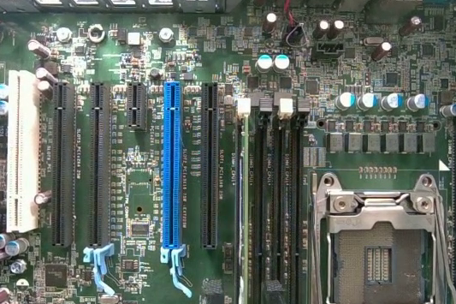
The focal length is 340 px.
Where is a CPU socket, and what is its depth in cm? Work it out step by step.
Location: (377, 255)
Endpoints: (309, 259), (447, 261)
Size in pixels = sqrt((447 - 309)^2 + (261 - 259)^2) = 138 px
Physical size ≈ 7.8 cm
Depth = focal length * physical size / size in pixels = 340 * 7.8 / 138 = 19.2 cm
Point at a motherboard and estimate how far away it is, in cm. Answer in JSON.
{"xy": [138, 187], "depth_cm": 19.3}
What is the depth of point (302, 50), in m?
0.195
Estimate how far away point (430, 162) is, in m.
0.194
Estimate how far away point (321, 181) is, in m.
0.193
